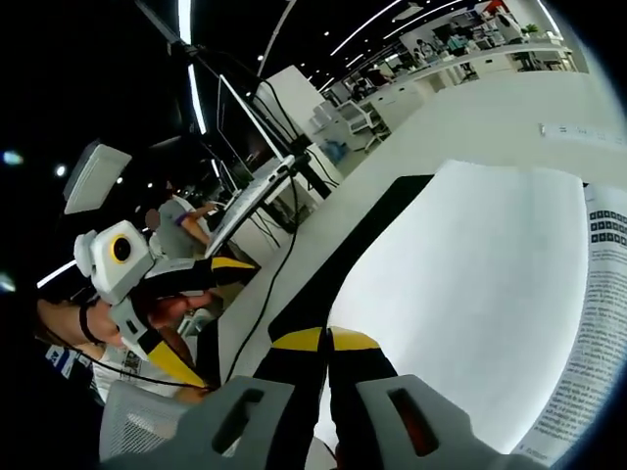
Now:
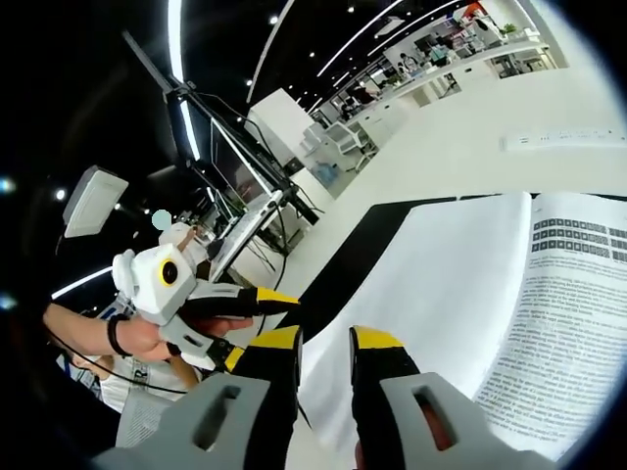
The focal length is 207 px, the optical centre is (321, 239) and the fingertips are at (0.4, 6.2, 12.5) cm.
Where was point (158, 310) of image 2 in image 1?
[110, 290]
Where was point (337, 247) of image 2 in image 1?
[358, 219]
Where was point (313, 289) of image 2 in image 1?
[327, 268]
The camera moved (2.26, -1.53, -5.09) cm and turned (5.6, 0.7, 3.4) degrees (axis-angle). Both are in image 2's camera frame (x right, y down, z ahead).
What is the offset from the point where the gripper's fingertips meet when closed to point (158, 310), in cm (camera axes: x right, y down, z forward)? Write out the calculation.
In image 1: (110, 290)
Lens distortion: too large to triangulate
Depth by eye ≈ 14.0 cm
Right of the camera ≈ -15.3 cm
Down from the camera ≈ 6.7 cm
Offset = (right, down, depth) - fingertips = (-15.3, 6.7, 14.0) - (0.4, 6.2, 12.5) = (-15.7, 0.5, 1.5) cm
Between the fingers? no
